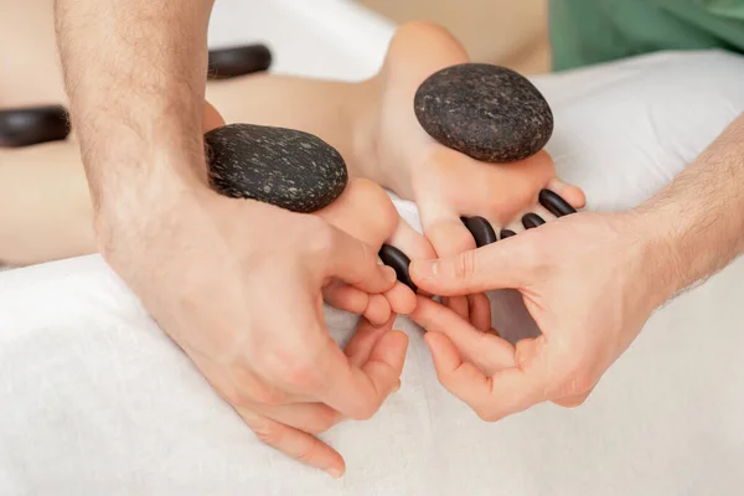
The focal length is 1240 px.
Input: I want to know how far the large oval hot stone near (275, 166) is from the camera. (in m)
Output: Approximately 0.773 meters.
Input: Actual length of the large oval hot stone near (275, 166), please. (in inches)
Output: My estimate is 3.5 inches.
